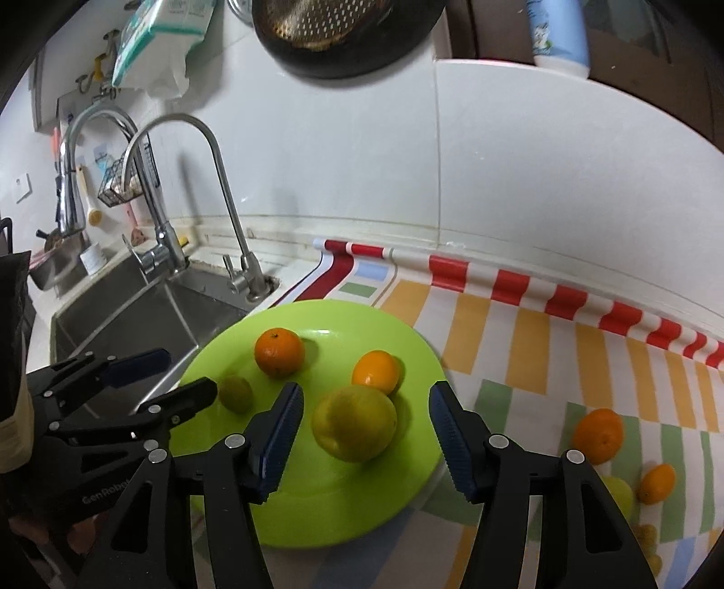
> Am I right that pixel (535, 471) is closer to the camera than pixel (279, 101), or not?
yes
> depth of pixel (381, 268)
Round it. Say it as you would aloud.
thirty-four centimetres
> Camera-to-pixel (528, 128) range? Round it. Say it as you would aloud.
eighteen centimetres
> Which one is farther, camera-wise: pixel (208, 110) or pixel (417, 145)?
pixel (208, 110)
